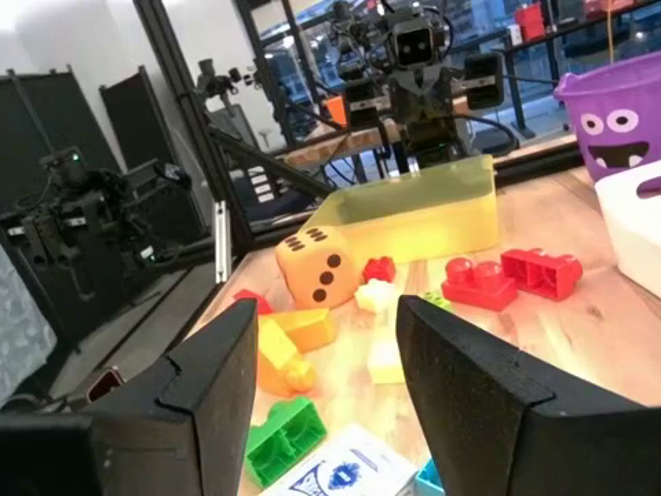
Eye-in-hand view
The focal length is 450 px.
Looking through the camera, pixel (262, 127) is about 320cm away.
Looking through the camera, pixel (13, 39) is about 323cm away.
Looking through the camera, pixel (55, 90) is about 324cm away.
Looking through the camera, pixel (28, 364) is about 234cm away.
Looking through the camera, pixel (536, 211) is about 60cm away.
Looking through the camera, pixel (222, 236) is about 76cm away.
